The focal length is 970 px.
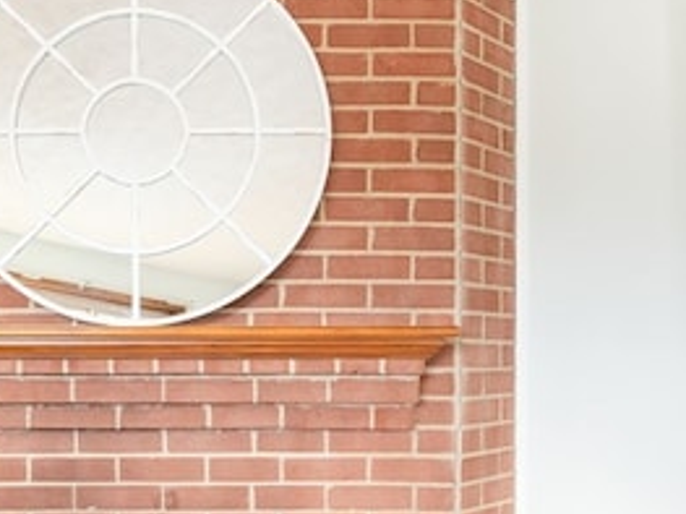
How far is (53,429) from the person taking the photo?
1.94 m

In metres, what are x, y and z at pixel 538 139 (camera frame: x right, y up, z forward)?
(0.44, 0.26, 2.42)

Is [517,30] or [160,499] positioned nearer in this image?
[160,499]

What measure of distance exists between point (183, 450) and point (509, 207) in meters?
0.96

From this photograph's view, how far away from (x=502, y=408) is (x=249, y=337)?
698 millimetres

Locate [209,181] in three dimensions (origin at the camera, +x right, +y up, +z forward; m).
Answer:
(-0.28, 0.16, 2.01)

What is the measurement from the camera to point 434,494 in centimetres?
210

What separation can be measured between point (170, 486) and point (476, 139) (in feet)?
3.31

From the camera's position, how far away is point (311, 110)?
2074 millimetres

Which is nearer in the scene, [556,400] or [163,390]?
[163,390]

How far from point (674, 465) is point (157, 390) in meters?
1.12

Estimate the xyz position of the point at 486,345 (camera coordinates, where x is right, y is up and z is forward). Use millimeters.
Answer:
(313, -203, 2257)

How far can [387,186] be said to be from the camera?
2133 millimetres

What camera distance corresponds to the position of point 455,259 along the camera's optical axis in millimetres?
2153

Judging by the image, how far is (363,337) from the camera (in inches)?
77.4

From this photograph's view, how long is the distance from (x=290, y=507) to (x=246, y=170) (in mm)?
713

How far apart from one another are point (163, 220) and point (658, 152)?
108 cm

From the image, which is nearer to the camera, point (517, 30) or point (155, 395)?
point (155, 395)

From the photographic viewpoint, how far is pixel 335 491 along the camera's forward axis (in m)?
2.06

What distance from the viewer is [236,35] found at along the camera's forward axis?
2054 millimetres

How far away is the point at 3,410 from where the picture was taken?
192 cm
